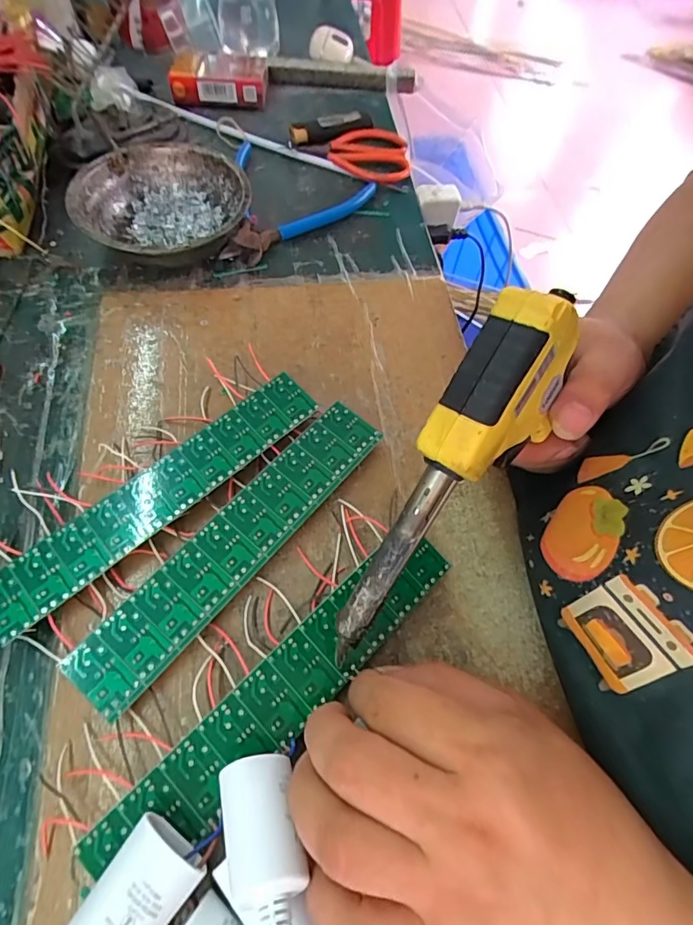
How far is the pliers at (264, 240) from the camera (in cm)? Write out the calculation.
Edges: (236, 155), (372, 198)
Actual size across the view ≈ 12.0 cm
Size in pixels = √((372 - 236)² + (198 - 155)²) = 143 px
Focal length ≈ 480 px
Distance = focal length · actual size / size in pixels = 480 · 12.0 / 143 = 40.3 cm
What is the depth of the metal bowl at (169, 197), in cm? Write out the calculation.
Edges: (64, 201), (251, 201)
Actual size across the view ≈ 14.4 cm
Size in pixels = 251 - 64 = 187 px
Distance = focal length · actual size / size in pixels = 480 · 14.4 / 187 = 37.0 cm
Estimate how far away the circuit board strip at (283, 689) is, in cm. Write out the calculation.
Edges: (93, 879), (431, 545)
Actual size across the view ≈ 22.6 cm
Size in pixels = √((431 - 93)² + (879 - 545)²) = 475 px
Distance = focal length · actual size / size in pixels = 480 · 22.6 / 475 = 22.8 cm
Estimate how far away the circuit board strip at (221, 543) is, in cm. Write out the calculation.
Edges: (83, 696), (362, 418)
Actual size across the view ≈ 22.0 cm
Size in pixels = √((362 - 83)² + (696 - 418)²) = 394 px
Distance = focal length · actual size / size in pixels = 480 · 22.0 / 394 = 26.8 cm
